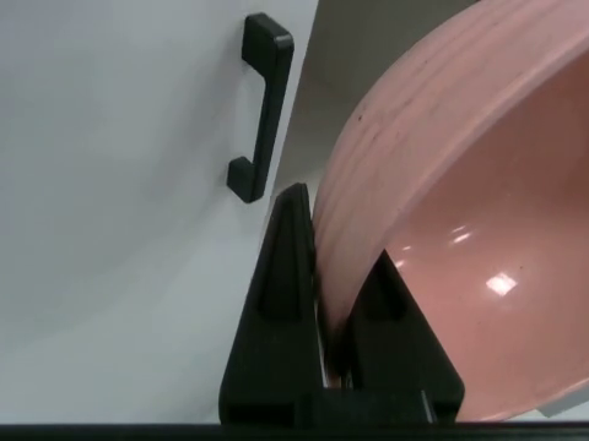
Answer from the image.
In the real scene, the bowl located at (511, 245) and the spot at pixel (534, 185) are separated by one inch, point to point.
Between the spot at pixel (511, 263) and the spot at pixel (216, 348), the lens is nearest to the spot at pixel (511, 263).
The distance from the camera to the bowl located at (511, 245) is six inches.
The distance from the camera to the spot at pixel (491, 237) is six inches.
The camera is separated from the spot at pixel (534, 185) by six inches.
